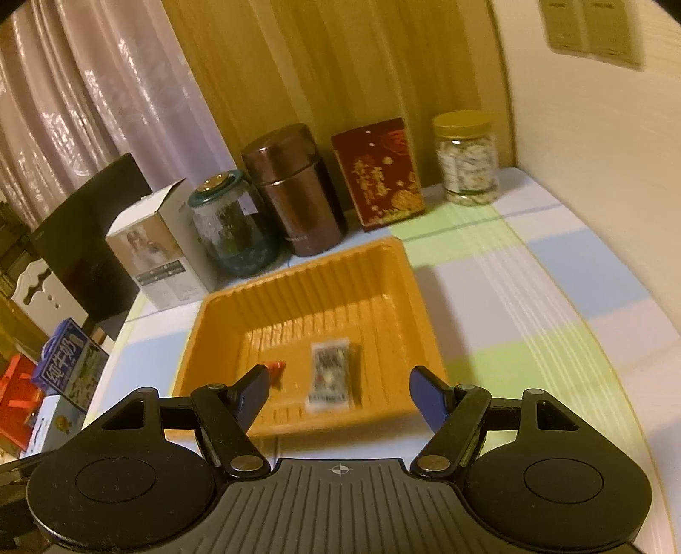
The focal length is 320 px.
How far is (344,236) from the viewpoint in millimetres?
512

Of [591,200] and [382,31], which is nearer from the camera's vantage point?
[591,200]

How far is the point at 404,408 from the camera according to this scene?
0.708 ft

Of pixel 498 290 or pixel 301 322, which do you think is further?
pixel 301 322

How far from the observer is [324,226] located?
1.577 feet

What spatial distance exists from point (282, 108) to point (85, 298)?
32.08 inches

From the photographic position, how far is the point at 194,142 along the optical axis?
1.191m

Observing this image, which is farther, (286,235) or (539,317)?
(286,235)

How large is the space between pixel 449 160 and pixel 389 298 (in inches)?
9.37

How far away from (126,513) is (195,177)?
59.57 inches

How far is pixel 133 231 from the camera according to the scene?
41.4cm

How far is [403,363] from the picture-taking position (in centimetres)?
31.4

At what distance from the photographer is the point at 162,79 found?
963mm

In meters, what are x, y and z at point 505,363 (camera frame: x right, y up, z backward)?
(0.158, -0.066, -0.272)

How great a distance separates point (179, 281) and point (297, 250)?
0.208 metres

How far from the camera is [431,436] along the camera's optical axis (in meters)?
0.251

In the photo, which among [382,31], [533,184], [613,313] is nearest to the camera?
[613,313]

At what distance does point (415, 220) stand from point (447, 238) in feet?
0.244

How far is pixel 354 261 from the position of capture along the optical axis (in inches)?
14.46

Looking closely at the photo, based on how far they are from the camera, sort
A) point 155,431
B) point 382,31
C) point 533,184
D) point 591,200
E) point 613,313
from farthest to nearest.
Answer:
point 533,184 → point 382,31 → point 591,200 → point 613,313 → point 155,431

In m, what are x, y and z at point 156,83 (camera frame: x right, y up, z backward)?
(-0.794, 0.904, -0.966)

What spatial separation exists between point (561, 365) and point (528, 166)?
40.5 centimetres

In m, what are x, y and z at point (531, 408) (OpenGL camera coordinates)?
(0.053, -0.032, -0.073)
